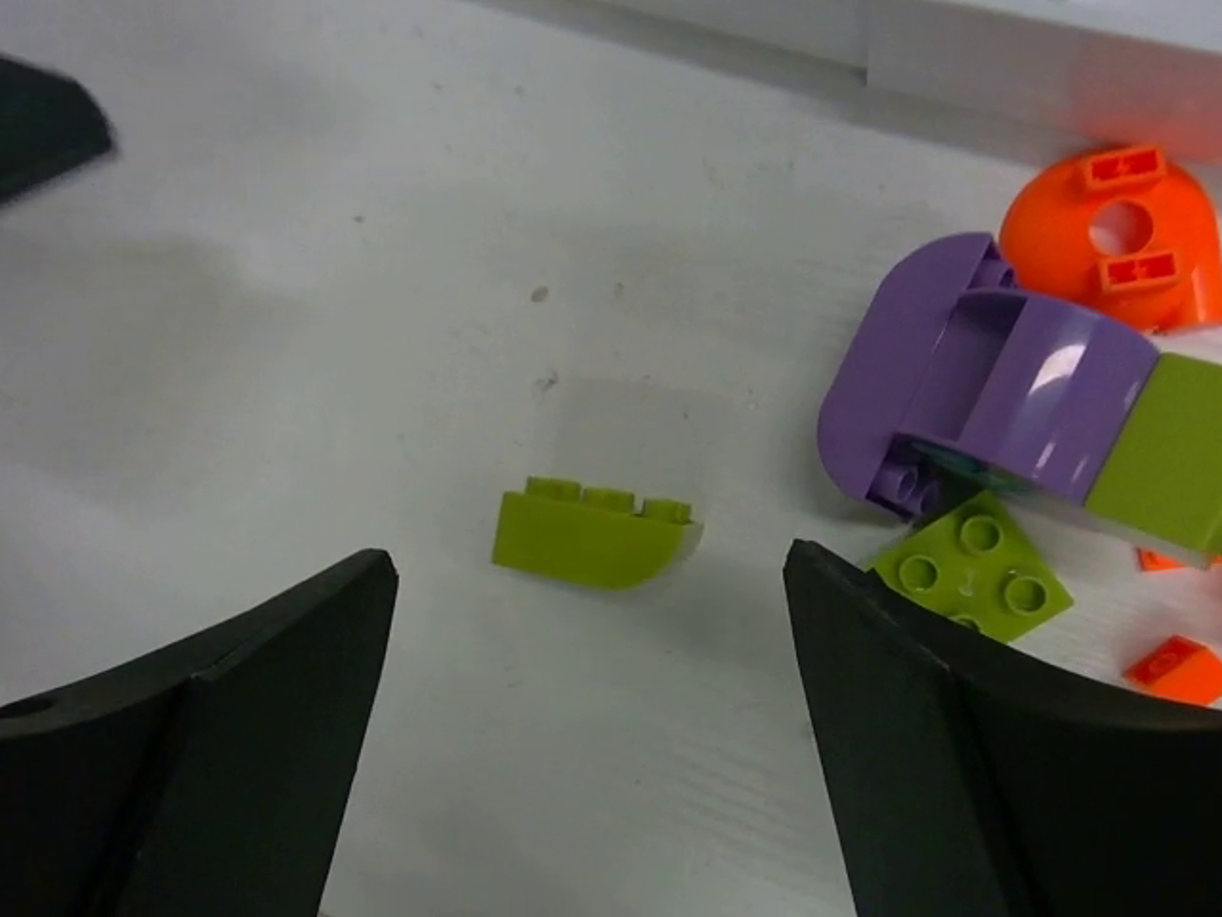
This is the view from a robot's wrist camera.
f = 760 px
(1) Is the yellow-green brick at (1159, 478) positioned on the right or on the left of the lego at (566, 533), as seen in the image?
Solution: right
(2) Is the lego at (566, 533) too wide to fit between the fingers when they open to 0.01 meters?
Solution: Yes.
